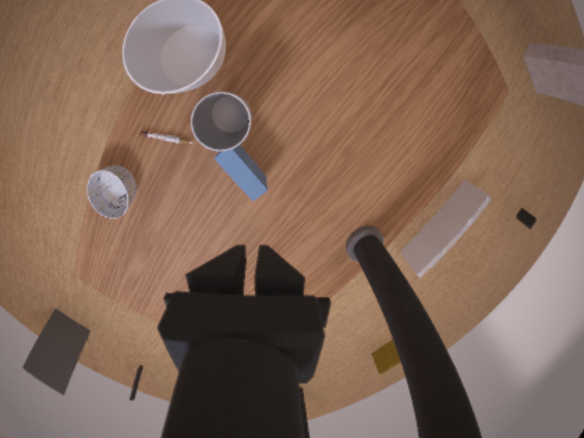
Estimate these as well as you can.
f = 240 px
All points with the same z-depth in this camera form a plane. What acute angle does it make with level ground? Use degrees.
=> 31 degrees.
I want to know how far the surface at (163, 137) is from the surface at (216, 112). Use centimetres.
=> 10.2 cm.
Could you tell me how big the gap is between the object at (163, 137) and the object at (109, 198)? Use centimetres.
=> 7.5 cm.
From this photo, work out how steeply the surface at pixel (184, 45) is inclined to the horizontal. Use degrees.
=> 0 degrees.
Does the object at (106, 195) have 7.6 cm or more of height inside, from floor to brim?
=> No.
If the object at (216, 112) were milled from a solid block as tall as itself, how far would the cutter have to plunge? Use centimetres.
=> 12.1 cm.
